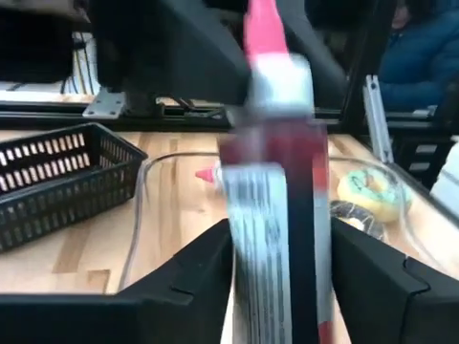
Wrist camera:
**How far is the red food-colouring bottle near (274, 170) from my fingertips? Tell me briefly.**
From the end effector fingertips to the red food-colouring bottle near (274, 170) it is 3.6cm.

